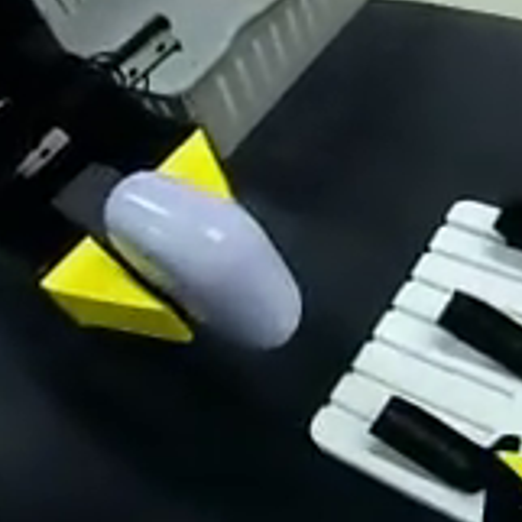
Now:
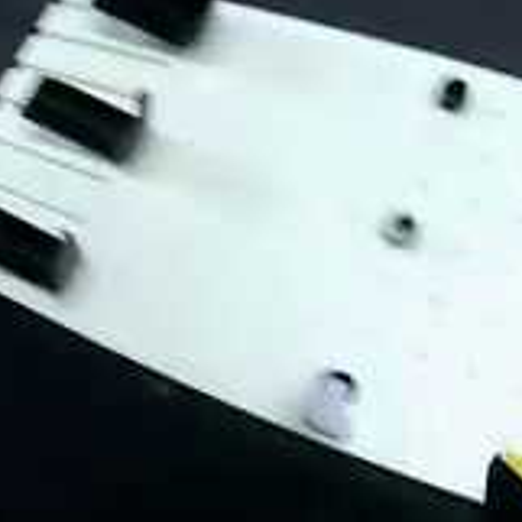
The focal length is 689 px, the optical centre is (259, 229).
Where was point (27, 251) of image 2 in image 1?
[454, 454]
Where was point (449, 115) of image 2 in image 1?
out of view
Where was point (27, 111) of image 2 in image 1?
[442, 325]
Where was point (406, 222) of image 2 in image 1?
out of view
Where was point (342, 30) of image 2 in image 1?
out of view
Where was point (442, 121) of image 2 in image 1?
out of view
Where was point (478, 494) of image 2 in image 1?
out of view
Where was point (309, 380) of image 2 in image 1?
out of view
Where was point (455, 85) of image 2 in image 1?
out of view
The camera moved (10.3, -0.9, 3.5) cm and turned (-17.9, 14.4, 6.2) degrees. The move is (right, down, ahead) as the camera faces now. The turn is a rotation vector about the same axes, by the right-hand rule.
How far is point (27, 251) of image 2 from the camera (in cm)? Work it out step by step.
Same point in image 1: (454, 454)
Lens distortion: too large to triangulate
Depth by eye ≈ 25.1 cm
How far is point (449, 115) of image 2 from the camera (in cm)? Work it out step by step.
Same point in image 1: out of view, so can't triangulate
Depth by eye ≈ 26.1 cm
